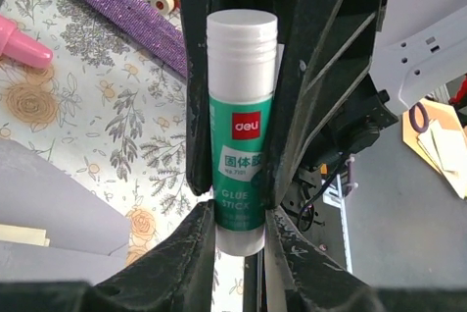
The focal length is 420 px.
how far away is the glue stick from the camera in this shot
In meters, please. Round it. Tell me briefly.
Answer: About 0.11 m from the camera.
